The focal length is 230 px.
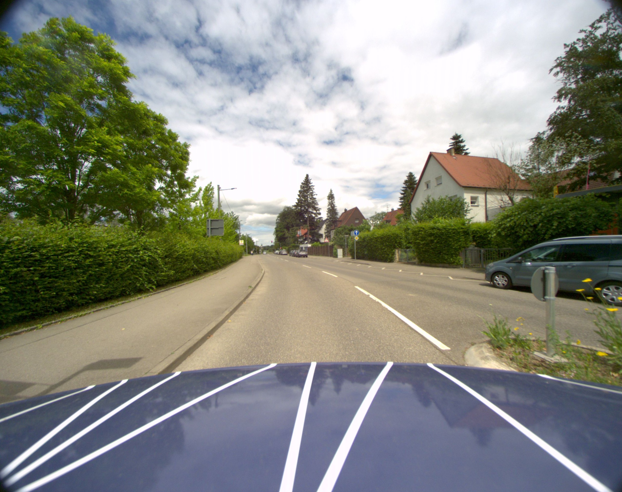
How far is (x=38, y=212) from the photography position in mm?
7080

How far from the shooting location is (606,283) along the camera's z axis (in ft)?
18.1

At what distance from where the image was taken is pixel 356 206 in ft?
185

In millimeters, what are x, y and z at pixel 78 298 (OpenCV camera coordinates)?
(-5605, 1262, 5543)

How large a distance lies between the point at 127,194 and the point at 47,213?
86.1 inches

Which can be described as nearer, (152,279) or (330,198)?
(152,279)

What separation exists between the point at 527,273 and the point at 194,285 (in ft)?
41.1

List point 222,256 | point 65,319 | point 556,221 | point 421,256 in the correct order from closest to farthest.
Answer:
1. point 65,319
2. point 556,221
3. point 421,256
4. point 222,256

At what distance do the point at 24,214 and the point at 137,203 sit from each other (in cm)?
272

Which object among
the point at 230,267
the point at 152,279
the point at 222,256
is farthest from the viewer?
the point at 230,267

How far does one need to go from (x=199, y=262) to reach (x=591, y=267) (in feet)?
49.2

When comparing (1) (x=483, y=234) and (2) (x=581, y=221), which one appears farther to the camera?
(1) (x=483, y=234)

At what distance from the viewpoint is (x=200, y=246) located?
43.0 ft

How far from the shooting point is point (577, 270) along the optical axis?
6001 millimetres

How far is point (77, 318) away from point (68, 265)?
1.24 m

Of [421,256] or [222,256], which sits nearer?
[421,256]

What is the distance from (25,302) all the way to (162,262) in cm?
443

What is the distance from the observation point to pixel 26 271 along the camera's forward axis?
4.45 metres

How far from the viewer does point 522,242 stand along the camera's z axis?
9.78 m

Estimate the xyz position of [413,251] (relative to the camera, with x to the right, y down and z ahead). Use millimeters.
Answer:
(9543, 481, 20869)

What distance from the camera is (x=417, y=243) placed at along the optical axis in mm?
17159

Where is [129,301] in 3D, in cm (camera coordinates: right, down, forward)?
(-550, 169, 693)

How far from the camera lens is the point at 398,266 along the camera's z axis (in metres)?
18.6
